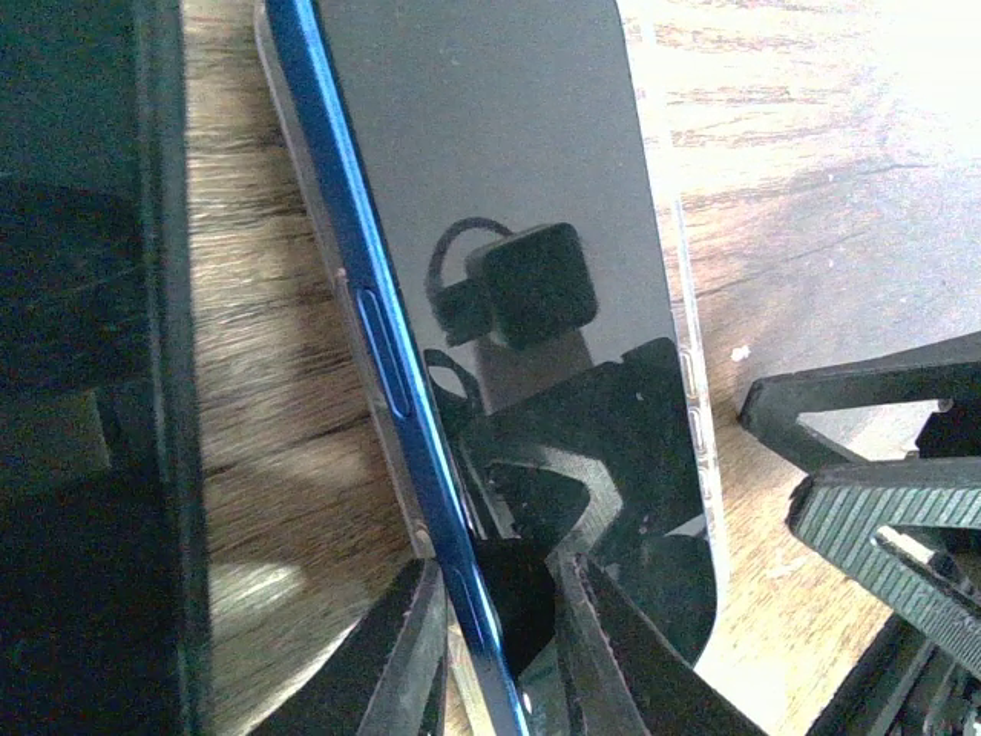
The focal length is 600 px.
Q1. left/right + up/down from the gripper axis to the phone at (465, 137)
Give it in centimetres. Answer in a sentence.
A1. In gripper coordinates, pointing the fingers straight at the phone at (465, 137) calls for a shift of 0.5 centimetres to the left and 6.6 centimetres up.

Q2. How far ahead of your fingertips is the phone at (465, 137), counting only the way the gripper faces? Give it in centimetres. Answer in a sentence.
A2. In the gripper's forward direction, the gap from the tips to the phone at (465, 137) measures 1.6 centimetres.

